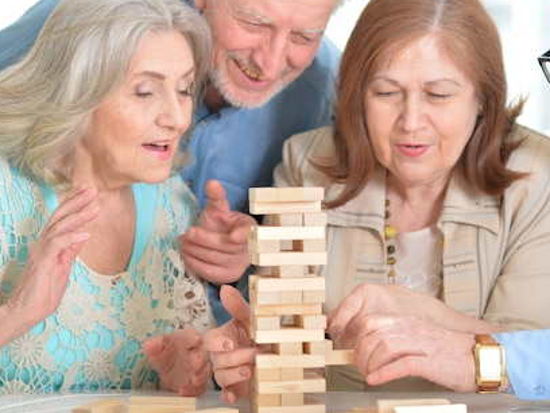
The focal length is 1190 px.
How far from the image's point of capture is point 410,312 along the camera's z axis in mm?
2431

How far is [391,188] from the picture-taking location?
9.69 feet

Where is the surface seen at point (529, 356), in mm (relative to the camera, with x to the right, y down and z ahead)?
(475, 281, 2211)

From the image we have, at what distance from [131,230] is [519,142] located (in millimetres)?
964

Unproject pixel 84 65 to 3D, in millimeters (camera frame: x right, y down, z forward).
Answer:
(-413, -305, 2576)

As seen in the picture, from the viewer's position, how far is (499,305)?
8.90ft

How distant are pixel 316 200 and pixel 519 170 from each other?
85 cm

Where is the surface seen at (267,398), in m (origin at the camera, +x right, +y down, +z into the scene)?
(-0.01, 0.36, 2.21)

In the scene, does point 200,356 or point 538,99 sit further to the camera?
point 538,99

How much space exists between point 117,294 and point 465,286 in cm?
80

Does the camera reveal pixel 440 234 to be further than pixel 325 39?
No

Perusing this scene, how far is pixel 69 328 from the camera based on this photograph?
8.49 feet

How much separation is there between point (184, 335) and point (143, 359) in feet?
0.55

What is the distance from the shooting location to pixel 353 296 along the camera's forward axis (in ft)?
7.64

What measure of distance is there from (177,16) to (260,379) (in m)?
0.93

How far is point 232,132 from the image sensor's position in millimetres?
3320

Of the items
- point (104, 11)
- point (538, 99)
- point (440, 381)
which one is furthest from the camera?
point (538, 99)

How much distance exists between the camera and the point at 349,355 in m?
2.21

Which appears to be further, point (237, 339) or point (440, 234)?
point (440, 234)

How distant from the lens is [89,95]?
258cm

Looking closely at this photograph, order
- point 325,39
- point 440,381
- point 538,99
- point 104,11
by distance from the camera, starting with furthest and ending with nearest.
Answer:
point 538,99
point 325,39
point 104,11
point 440,381

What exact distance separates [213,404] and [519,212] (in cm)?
89

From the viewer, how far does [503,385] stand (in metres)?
2.22
